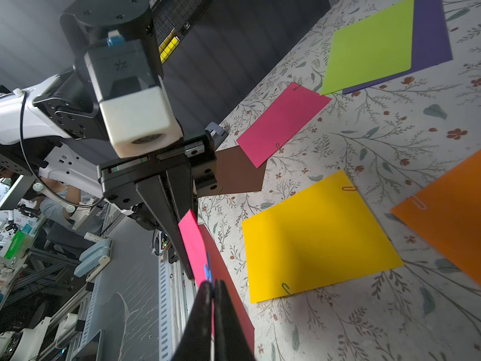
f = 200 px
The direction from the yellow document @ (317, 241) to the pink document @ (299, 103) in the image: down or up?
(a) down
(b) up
(b)
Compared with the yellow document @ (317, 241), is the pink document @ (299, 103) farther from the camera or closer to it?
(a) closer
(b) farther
(b)
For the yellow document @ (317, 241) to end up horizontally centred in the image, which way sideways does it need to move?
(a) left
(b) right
(a)
